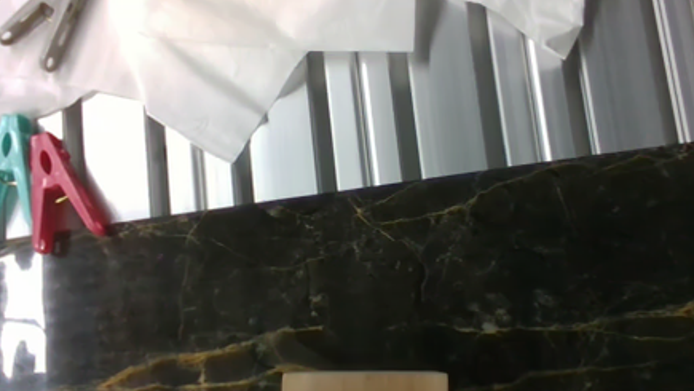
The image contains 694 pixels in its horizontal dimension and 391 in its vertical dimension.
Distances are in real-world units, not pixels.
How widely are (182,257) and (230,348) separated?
48 millimetres

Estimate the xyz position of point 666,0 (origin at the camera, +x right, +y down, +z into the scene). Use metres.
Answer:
(0.149, -0.091, 0.335)

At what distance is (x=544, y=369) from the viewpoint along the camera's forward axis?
30.7 cm

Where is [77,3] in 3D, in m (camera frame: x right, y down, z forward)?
(-0.130, -0.092, 0.358)

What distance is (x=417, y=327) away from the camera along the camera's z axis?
1.039 feet

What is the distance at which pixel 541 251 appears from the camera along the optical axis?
0.317m

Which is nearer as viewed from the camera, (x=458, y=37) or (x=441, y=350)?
(x=441, y=350)

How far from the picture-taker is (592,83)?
1.087 ft

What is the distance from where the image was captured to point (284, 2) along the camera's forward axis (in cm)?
34.7

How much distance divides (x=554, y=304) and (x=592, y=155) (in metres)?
0.070

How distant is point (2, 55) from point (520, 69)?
9.89 inches

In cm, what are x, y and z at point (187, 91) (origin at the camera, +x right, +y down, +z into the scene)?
(-7.6, -4.9, 34.8)

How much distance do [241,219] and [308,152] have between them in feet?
0.145

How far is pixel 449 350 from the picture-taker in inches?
12.34

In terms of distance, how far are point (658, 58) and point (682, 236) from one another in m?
0.084

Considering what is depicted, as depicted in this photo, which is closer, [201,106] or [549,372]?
[549,372]

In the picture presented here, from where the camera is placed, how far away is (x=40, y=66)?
1.160ft

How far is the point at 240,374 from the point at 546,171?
0.166m

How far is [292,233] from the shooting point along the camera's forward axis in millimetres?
332

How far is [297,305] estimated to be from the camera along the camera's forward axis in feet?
1.066
